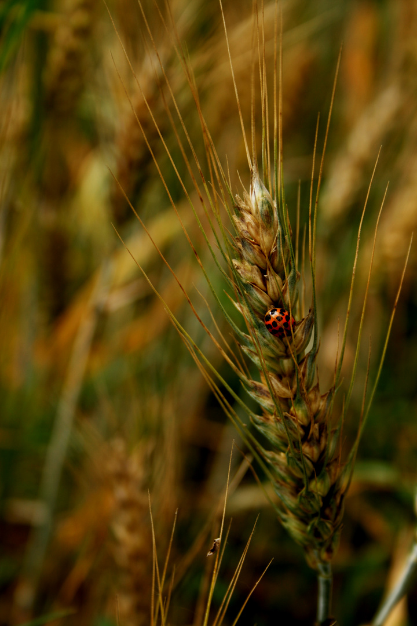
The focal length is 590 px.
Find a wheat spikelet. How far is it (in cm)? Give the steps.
Location: (288, 379)
Edges: (253, 170), (322, 561)
Apparent span = sqrt((322 - 253)**2 + (561 - 170)**2) = 397 px
Actual span ~ 8.0 cm
Depth = focal length * actual span / apparent span = 590 * 8.0 / 397 = 11.9 cm
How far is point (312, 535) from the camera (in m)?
0.120
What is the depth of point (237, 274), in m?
0.119
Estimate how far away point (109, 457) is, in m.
0.180
